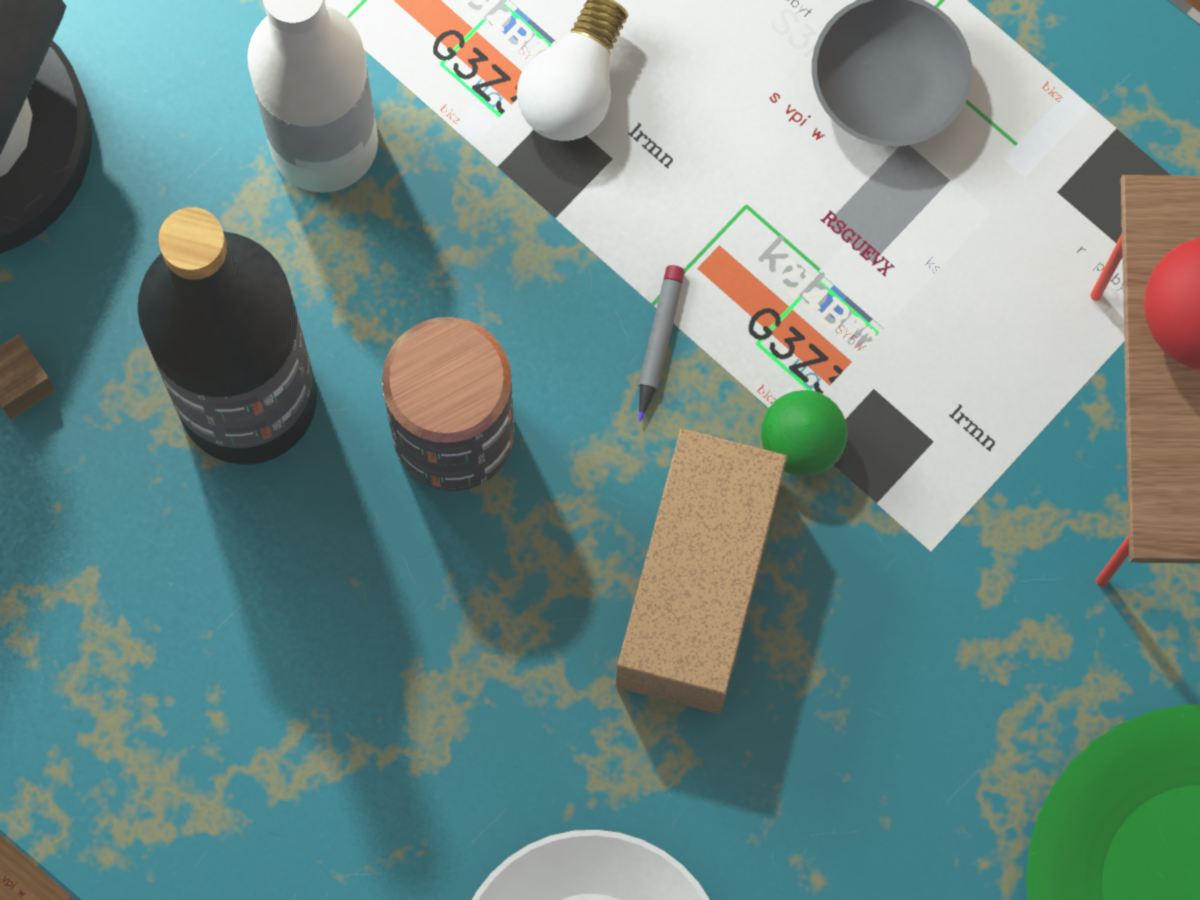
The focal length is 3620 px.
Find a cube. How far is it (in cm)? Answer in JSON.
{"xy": [20, 378], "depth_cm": 193.7}
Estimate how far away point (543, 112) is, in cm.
196.0
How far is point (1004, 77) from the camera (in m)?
2.011
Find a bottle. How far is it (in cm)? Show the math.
Pixel: (313, 94)
Endpoints: (258, 102), (369, 84)
Size in the image = √((369 − 258)² + (102 − 84)²) = 112 px
True size ≈ 5.8 cm
Distance = focal length × true size / size in the image = 3620 × 5.8 / 112 = 187.5 cm
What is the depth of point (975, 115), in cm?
200.6
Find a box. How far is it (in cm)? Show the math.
Pixel: (700, 571)
Endpoints: (666, 699), (733, 442)
Size in the image = √((733 − 666)² + (699 − 442)²) = 266 px
True size ≈ 14.0 cm
Distance = focal length × true size / size in the image = 3620 × 14.0 / 266 = 190.5 cm
